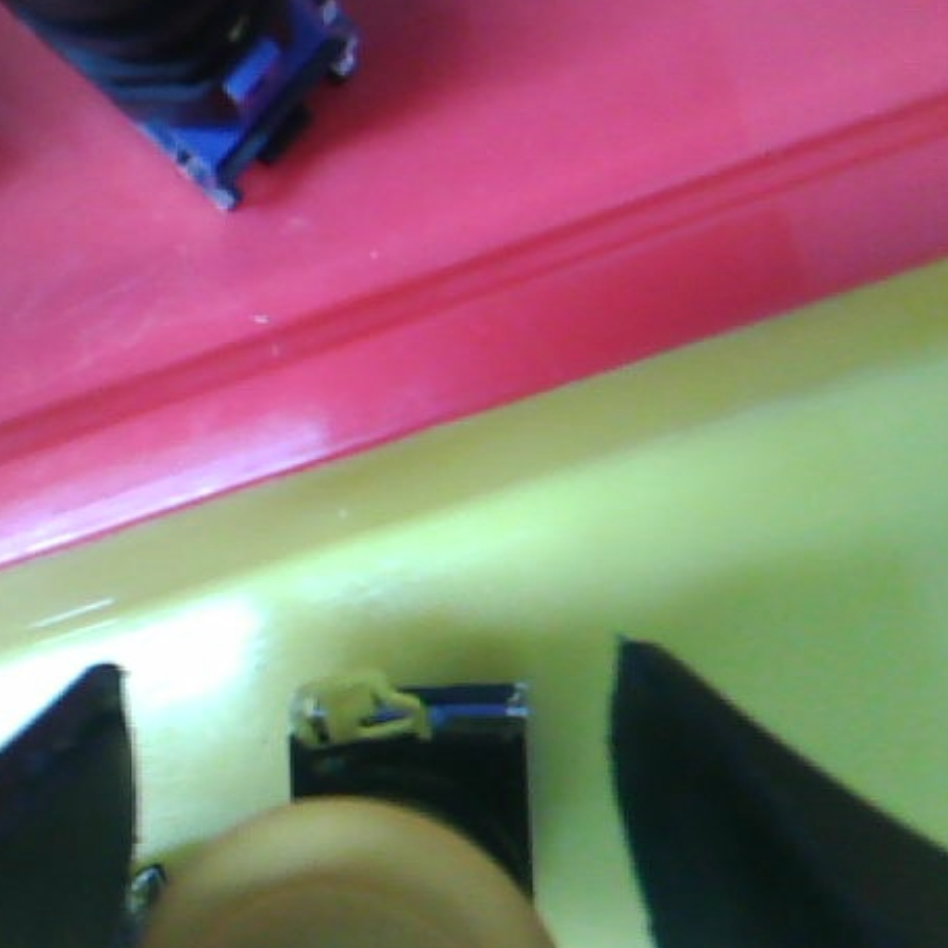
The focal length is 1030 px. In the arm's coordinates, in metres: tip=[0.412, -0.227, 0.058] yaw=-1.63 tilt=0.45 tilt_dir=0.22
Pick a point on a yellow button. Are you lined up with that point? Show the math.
Yellow button: at (351, 894)
Where the gripper would land: (389, 734)
Gap right in the image ~ 0.000 m
Gap up in the image ~ -0.007 m
Image right, in the arm's axes = (cos(yaw), sin(yaw)) = (cos(-1.63), sin(-1.63)) = (-0.059, -0.998)
Image up, in the arm's axes = (-sin(yaw), cos(yaw)) = (0.998, -0.059)
Move = gap right * image right + gap up * image up = 0.000 * (-0.059, -0.998) + (-0.007) * (0.998, -0.059) = (-0.007, 0.000) m
New position = tip + move = (0.412, -0.227) + (-0.007, 0.000) = (0.405, -0.227) m
Length of the move = sqrt((-0.007)**2 + 0.000**2) = 0.007 m
Lined up (within 0.02 m)? 0.007 < 0.02, so yes
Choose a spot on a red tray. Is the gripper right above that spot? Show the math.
Red tray: at (99, 299)
Where the gripper would land: (389, 734)
Gap right in the image ~ -0.050 m
Gap up in the image ~ 0.060 m
Image right, in the arm's axes = (cos(yaw), sin(yaw)) = (cos(-1.63), sin(-1.63)) = (-0.059, -0.998)
Image up, in the arm's axes = (-sin(yaw), cos(yaw)) = (0.998, -0.059)
Move = gap right * image right + gap up * image up = -0.050 * (-0.059, -0.998) + 0.060 * (0.998, -0.059) = (0.063, 0.046) m
New position = tip + move = (0.412, -0.227) + (0.063, 0.046) = (0.475, -0.181) m
Length of the move = sqrt(0.063**2 + 0.046**2) = 0.078 m
Lined up (within 0.02 m)? 0.078 >= 0.02, so no
